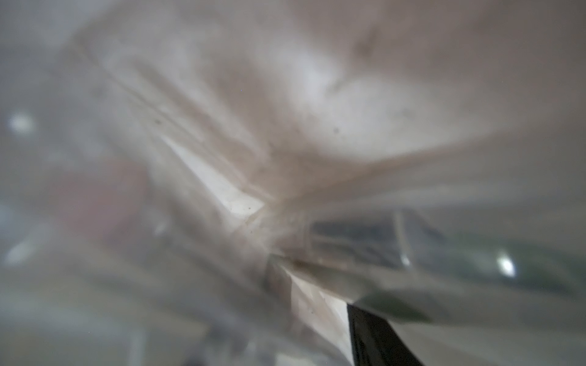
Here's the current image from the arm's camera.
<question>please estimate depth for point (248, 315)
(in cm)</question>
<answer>8.3 cm</answer>
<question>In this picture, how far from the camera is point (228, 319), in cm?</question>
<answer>15.3 cm</answer>
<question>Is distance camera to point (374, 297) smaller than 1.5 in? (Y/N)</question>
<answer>N</answer>
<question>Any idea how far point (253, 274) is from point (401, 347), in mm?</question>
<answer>79 mm</answer>
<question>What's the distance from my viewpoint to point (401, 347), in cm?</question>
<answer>6.2 cm</answer>
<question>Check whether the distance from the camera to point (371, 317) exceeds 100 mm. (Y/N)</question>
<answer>N</answer>
